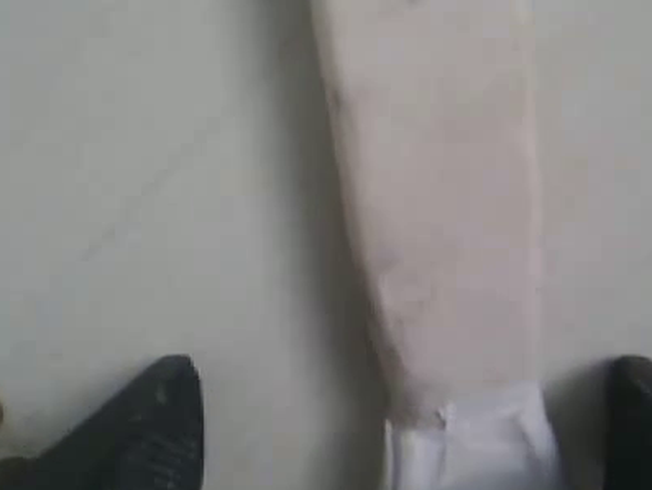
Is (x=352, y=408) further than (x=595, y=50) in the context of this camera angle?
Yes

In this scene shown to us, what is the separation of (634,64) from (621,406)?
47mm

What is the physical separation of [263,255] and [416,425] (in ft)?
0.103

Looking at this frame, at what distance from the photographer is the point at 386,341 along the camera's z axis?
0.357 ft

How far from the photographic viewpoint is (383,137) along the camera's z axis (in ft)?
0.329

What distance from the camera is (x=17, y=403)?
4.96 inches

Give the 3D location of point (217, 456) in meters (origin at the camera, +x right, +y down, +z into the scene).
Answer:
(-0.016, 0.032, 0.127)

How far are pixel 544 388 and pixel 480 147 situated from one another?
41mm

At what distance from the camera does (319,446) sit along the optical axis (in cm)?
12.6

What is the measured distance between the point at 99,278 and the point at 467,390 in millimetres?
54

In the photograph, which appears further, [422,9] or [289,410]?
[289,410]

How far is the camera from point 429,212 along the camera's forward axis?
103 millimetres

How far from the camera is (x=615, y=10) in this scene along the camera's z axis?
3.98 inches

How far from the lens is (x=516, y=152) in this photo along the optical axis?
10.1cm

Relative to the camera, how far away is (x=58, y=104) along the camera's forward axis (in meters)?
0.111

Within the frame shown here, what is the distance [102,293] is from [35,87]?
0.030 m

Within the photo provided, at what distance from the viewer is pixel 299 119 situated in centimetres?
10.9

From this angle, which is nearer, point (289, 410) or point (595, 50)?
point (595, 50)

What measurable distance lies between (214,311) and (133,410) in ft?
0.072

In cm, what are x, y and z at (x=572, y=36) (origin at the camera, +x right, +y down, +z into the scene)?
(3.2, -2.7, 10.2)

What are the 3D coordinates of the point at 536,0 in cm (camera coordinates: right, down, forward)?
(2.7, -3.2, 10.1)
